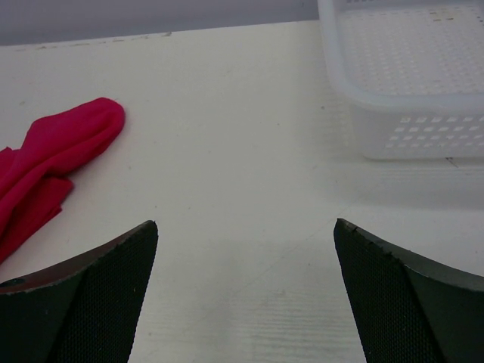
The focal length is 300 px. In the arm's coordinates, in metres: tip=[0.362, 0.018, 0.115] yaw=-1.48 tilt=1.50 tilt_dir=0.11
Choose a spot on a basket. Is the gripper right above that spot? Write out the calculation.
Basket: pixel (405, 58)
Going straight down, the gripper lands at: (267, 286)
Error right in the image ≈ 0.180 m
Error up in the image ≈ 0.265 m
Image right, in the arm's axes = (cos(yaw), sin(yaw)) = (cos(-1.48), sin(-1.48)) = (0.091, -0.996)
Image up, in the arm's axes = (-sin(yaw), cos(yaw)) = (0.996, 0.091)
Move = error right · image right + error up · image up = 0.180 · (0.091, -0.996) + 0.265 · (0.996, 0.091) = (0.280, -0.155) m
New position = tip + move = (0.362, 0.018) + (0.280, -0.155) = (0.642, -0.137) m
Length of the move = √(0.280² + (-0.155)²) = 0.320 m
Lined up (within 0.02 m)? 0.320 ≥ 0.02, so no
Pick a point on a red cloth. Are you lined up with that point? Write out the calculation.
Red cloth: pixel (61, 141)
Going straight down, the gripper lands at: (267, 286)
Error right in the image ≈ -0.209 m
Error up in the image ≈ 0.146 m
Image right, in the arm's axes = (cos(yaw), sin(yaw)) = (cos(-1.48), sin(-1.48)) = (0.091, -0.996)
Image up, in the arm's axes = (-sin(yaw), cos(yaw)) = (0.996, 0.091)
Move = error right · image right + error up · image up = -0.209 · (0.091, -0.996) + 0.146 · (0.996, 0.091) = (0.126, 0.221) m
New position = tip + move = (0.362, 0.018) + (0.126, 0.221) = (0.488, 0.239) m
Length of the move = √(0.126² + 0.221²) = 0.254 m
Lined up (within 0.02 m)? 0.254 ≥ 0.02, so no
